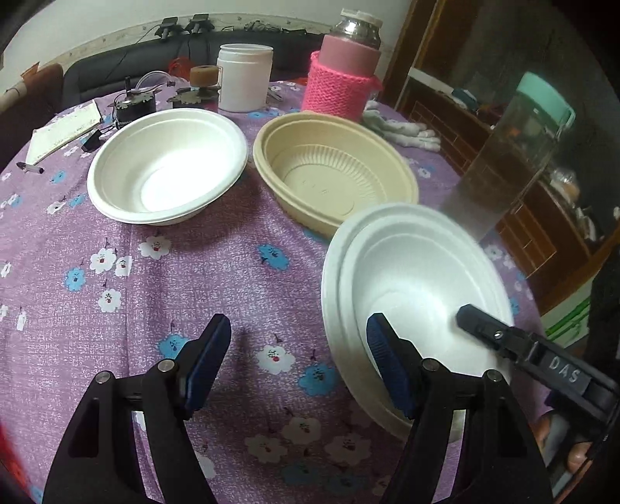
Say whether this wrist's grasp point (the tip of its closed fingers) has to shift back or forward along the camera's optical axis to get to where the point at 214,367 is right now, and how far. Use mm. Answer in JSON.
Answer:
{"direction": "back", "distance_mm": 43}

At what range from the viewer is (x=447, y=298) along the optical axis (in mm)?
153

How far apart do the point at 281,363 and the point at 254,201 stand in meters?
0.131

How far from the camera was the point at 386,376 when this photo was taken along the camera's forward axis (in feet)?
0.273

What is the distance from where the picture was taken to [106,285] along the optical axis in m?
0.126

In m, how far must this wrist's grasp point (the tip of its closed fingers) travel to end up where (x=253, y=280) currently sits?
0.041

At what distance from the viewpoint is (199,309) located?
0.136 metres

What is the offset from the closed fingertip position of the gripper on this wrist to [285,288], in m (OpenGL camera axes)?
(-0.008, 0.012, -0.026)

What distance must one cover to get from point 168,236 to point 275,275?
8.6 centimetres

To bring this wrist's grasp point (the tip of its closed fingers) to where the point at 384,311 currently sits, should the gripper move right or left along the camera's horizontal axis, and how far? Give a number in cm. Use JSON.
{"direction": "right", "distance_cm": 5.9}

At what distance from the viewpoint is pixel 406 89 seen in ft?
3.306

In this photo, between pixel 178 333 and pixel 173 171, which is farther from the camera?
pixel 173 171

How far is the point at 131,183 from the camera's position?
0.168 meters

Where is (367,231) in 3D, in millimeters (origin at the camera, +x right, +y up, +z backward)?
(41, 13, -135)

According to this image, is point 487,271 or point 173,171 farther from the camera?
point 173,171

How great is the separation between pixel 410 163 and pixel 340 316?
0.945 ft

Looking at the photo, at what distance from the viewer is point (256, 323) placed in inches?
5.47

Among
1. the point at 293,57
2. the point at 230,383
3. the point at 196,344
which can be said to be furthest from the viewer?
the point at 293,57

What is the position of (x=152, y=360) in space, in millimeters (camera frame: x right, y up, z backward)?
(-84, -62, -109)

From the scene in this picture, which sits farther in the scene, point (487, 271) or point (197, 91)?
point (197, 91)

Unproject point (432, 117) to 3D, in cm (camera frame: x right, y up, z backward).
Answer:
(63.7, 64.4, -86.4)

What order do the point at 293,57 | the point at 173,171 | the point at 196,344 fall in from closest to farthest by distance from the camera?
1. the point at 196,344
2. the point at 173,171
3. the point at 293,57

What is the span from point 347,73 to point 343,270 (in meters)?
0.220

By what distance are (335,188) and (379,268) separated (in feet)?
0.346

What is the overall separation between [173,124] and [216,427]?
0.790 ft

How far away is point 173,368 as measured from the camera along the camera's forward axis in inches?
2.75

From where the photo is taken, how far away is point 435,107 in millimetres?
829
